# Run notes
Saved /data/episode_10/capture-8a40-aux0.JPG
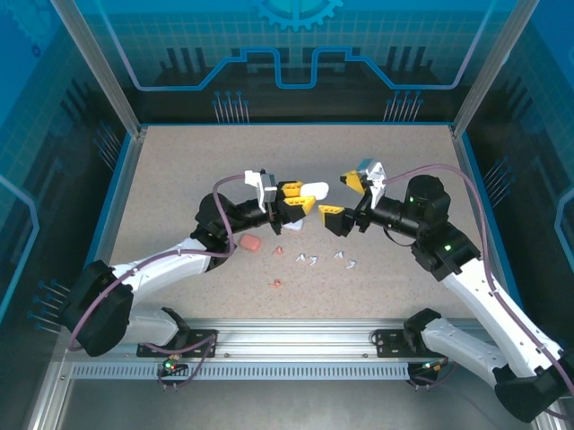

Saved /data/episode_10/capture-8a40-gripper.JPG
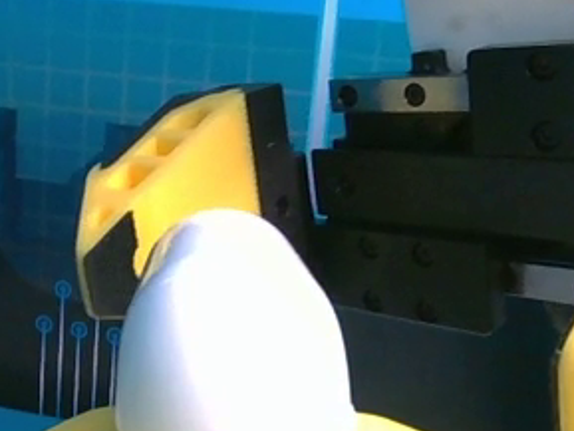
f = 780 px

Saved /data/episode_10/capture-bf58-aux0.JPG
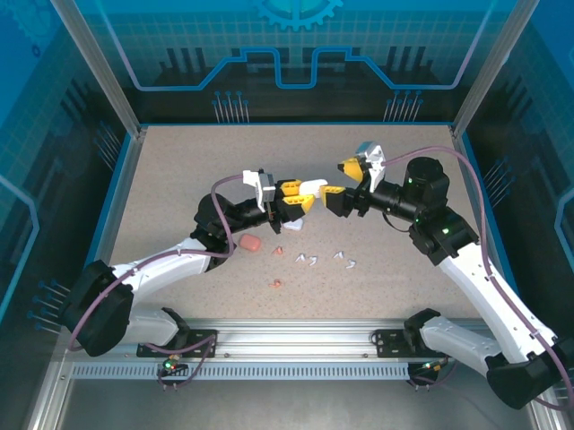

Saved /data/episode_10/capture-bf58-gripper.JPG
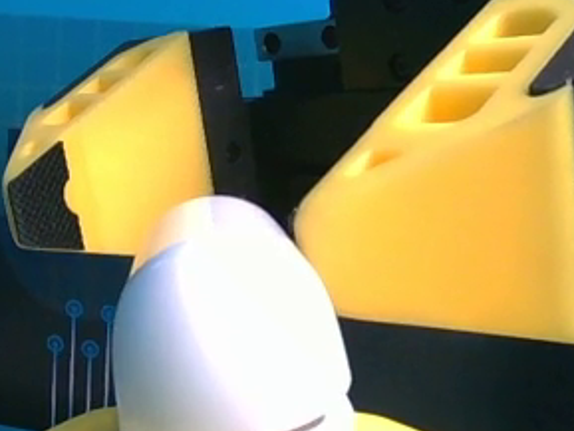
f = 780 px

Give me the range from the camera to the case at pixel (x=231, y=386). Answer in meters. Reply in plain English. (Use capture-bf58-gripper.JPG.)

Close to 0.070 m.

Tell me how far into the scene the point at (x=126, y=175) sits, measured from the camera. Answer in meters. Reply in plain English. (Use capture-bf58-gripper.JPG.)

Looks like 0.167 m.

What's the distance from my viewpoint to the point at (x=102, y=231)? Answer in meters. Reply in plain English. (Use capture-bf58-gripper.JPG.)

It's about 0.163 m away.

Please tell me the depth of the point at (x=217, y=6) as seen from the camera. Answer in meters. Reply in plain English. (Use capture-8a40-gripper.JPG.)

The point at (x=217, y=6) sits about 0.660 m away.

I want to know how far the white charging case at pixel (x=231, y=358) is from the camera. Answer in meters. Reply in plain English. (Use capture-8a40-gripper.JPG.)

It's roughly 0.072 m from the lens.

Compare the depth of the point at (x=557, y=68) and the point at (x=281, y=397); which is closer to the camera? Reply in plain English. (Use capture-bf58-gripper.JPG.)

Should be the point at (x=281, y=397).

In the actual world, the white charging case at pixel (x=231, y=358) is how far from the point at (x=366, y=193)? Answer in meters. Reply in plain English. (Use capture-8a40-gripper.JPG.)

Around 0.135 m, point to point.

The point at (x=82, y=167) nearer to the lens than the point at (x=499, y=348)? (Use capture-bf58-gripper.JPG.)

Yes

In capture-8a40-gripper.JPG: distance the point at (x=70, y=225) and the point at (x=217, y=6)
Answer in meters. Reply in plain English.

Best guess: 0.247 m.

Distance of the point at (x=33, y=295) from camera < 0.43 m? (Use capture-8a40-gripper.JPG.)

No

